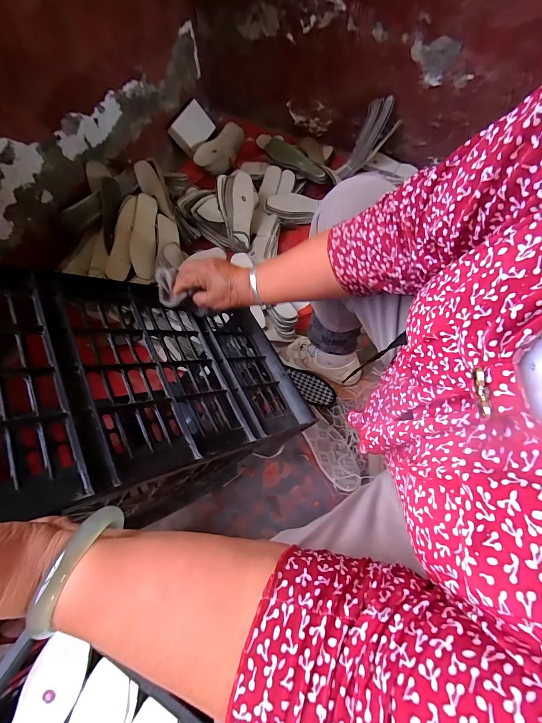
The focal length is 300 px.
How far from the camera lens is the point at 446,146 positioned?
37.47 inches

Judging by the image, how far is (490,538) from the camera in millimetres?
152

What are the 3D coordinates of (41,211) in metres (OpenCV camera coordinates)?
(-0.571, -0.374, 0.756)

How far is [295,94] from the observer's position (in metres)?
1.037

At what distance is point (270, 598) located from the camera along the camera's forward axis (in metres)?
0.181

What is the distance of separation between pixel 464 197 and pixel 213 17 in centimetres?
128.3

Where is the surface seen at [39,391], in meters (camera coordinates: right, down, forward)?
(-0.215, 0.028, 0.282)

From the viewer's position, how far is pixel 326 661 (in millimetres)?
166

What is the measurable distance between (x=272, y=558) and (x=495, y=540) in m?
0.134

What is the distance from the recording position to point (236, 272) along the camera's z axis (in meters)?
0.406

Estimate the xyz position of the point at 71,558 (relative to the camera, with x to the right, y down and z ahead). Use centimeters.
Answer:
(-12.3, 12.1, 18.7)

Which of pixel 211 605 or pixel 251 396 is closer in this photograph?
pixel 211 605

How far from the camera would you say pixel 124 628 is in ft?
0.559

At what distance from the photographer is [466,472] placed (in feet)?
0.539

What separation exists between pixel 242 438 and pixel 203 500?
1.224ft

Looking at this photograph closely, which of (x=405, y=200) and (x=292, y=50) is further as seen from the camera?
(x=292, y=50)

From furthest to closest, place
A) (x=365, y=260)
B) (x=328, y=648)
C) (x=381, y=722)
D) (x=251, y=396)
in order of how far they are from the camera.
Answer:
(x=251, y=396), (x=365, y=260), (x=328, y=648), (x=381, y=722)

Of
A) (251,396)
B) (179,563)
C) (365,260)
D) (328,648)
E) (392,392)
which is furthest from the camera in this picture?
(251,396)

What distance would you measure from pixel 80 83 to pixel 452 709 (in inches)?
45.45

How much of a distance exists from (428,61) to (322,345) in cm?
82.1

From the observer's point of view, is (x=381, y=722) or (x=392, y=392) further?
(x=392, y=392)

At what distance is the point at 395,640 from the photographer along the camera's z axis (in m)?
0.162

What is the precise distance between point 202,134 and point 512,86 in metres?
0.960
